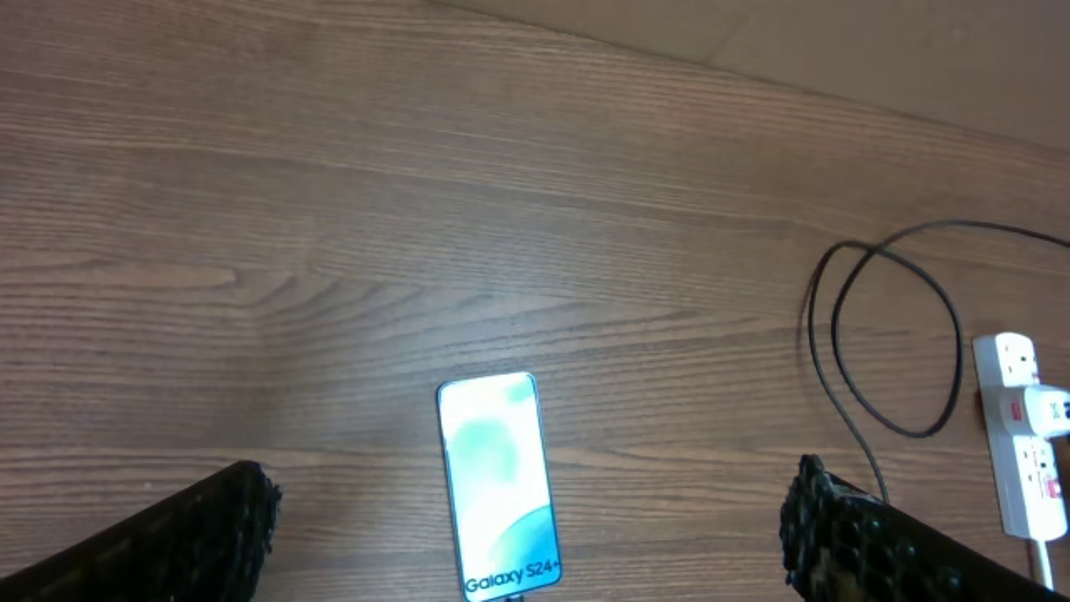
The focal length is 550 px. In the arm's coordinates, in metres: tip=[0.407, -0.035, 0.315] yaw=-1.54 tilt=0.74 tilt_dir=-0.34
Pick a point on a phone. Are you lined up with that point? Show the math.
Phone: at (489, 407)
Where the gripper would land if it went straight down: (394, 439)
Error right in the picture ~ 0.068 m
Error up in the picture ~ 0.024 m
Picture right, in the arm's axes = (cos(yaw), sin(yaw)) = (cos(-1.54), sin(-1.54)) = (0.031, -1.000)
Picture up, in the arm's axes = (-sin(yaw), cos(yaw)) = (1.000, 0.031)
Move = error right * picture right + error up * picture up = 0.068 * (0.031, -1.000) + 0.024 * (1.000, 0.031) = (0.026, -0.067) m
Target = tip + move = (0.407, -0.035) + (0.026, -0.067) = (0.433, -0.102) m
Distance to move = sqrt(0.026**2 + (-0.067)**2) = 0.072 m
Lined up (within 0.02 m)? 0.072 >= 0.02, so no
